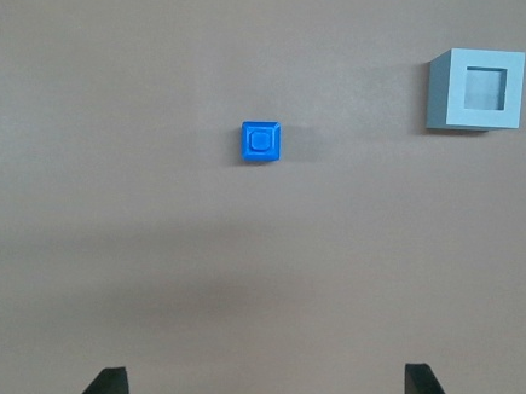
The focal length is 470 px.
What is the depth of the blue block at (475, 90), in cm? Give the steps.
True size ~ 11.4 cm
Opposite edges: (428, 87), (521, 93)
Apparent size = sqrt((521 - 428)**2 + (93 - 87)**2) = 93 px
Distance = focal length * true size / apparent size = 470 * 11.4 / 93 = 57.6 cm
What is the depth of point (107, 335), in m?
0.647
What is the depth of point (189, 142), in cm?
62.7
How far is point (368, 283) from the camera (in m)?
0.657
